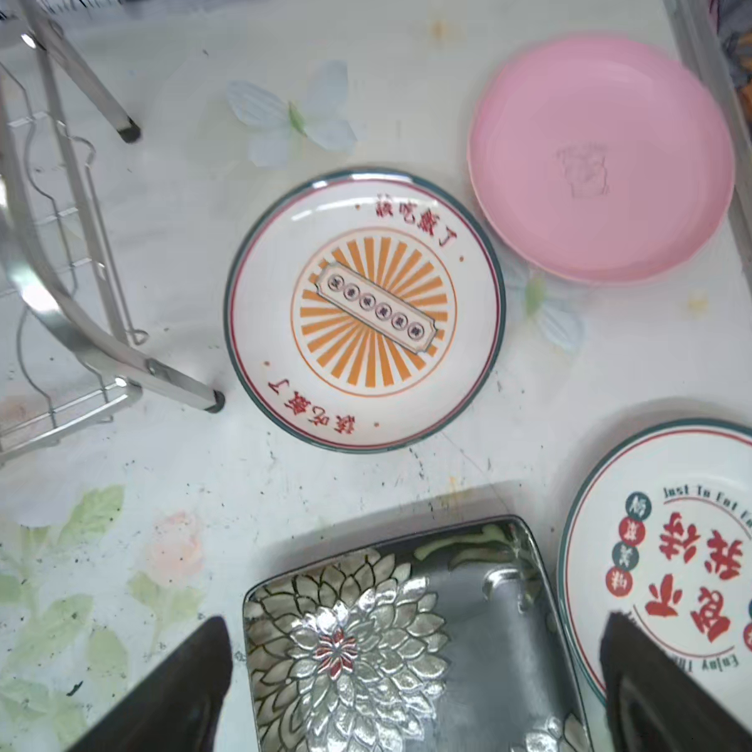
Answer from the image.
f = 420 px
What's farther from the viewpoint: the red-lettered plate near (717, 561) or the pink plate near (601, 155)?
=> It would be the pink plate.
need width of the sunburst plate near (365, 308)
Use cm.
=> That'd be about 19.8cm.
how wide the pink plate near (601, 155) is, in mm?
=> Something like 189mm.
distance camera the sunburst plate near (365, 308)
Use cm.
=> It's roughly 31.6cm from the lens.
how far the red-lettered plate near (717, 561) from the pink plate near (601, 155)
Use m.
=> I'd say 0.296m.
